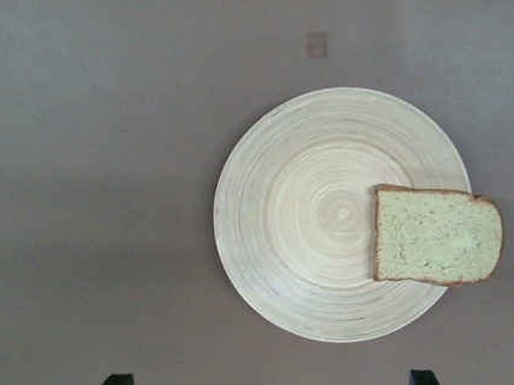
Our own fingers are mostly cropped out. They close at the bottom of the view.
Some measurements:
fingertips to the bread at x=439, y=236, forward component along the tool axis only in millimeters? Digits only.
365
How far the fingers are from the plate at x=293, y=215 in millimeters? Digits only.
404
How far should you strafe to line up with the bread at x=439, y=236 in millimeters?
right 164
